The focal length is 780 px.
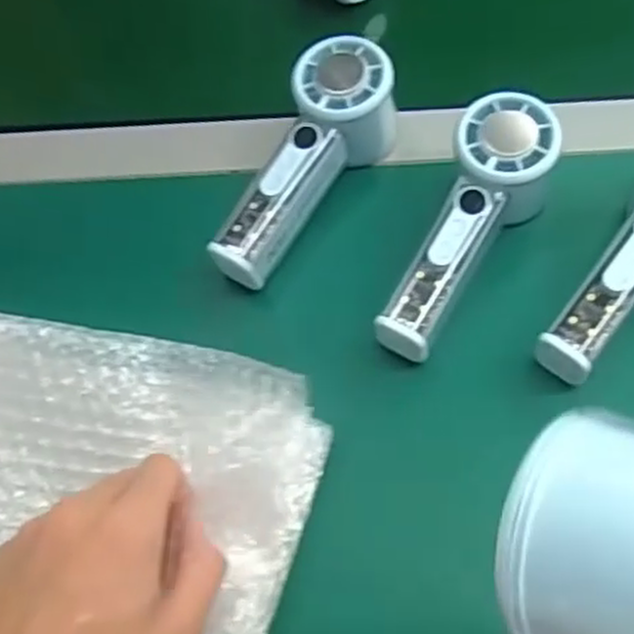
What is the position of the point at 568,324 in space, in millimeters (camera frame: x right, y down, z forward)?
(130, 4, 395)

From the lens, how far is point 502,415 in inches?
16.65

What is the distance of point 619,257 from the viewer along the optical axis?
0.394 meters

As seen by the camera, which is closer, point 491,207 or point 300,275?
point 491,207

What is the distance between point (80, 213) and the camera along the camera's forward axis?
51.9 centimetres

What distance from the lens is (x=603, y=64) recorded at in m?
0.579

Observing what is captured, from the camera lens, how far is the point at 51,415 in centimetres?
38.7

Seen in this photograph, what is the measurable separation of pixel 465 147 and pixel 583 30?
0.240 metres

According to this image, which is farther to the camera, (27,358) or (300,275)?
(300,275)

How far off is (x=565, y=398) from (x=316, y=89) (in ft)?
0.732

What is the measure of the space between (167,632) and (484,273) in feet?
0.808

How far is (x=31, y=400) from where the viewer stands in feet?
1.272

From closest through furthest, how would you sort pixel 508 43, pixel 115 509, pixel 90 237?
pixel 115 509 < pixel 90 237 < pixel 508 43

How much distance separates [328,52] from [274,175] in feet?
0.273

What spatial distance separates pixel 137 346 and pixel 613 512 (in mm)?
278

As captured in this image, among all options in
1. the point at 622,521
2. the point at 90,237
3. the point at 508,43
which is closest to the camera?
the point at 622,521

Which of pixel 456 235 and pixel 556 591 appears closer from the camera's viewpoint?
pixel 556 591

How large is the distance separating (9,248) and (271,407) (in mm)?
245

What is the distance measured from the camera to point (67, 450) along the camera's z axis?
383mm

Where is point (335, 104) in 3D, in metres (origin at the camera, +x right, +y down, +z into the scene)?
(0.011, -0.121, 0.440)

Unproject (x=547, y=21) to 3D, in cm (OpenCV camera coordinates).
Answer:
(17.9, -22.9, 58.6)

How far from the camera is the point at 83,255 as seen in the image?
0.522 meters

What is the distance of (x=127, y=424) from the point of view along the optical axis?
385 millimetres
